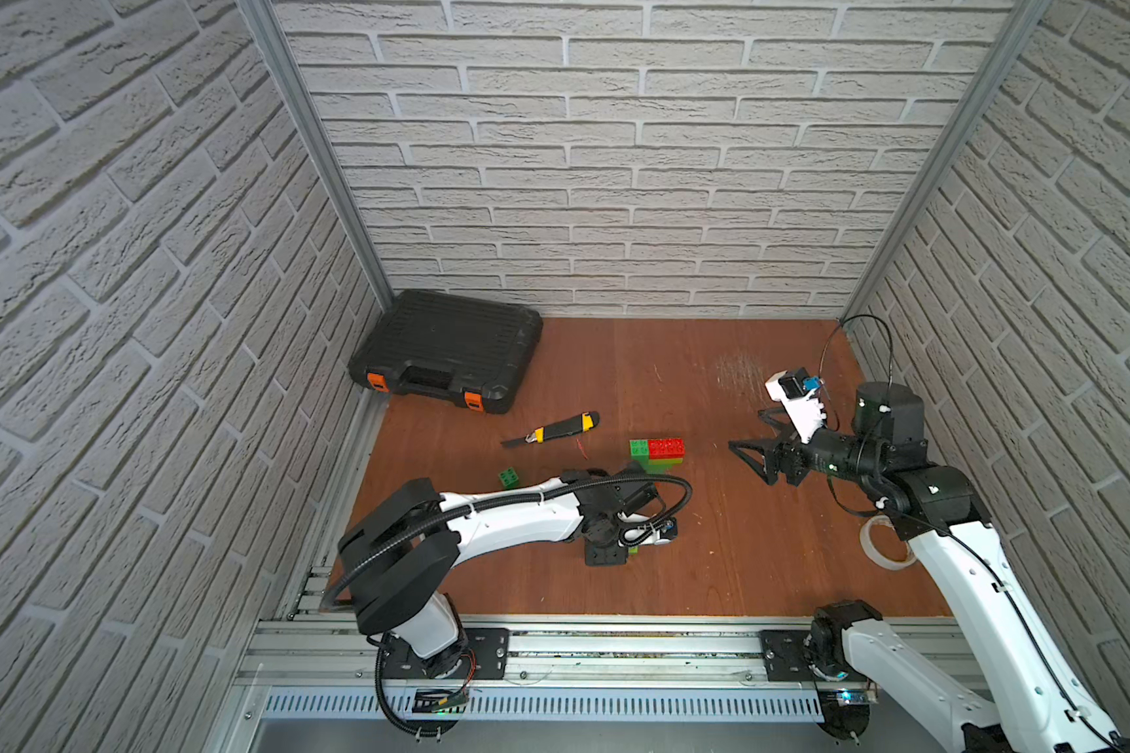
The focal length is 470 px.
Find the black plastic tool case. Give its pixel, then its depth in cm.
(481, 355), 105.7 cm
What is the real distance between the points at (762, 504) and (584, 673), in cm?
44.1
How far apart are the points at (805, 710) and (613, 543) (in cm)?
38.1
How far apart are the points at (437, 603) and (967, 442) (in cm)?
92.7
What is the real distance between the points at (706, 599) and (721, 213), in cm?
77.3
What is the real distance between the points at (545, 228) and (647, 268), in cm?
26.3
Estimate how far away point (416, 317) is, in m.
1.135
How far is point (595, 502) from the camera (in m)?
0.607
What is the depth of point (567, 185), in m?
0.993
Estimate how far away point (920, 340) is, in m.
0.998
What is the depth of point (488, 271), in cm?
117.2
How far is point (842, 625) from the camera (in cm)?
65.0
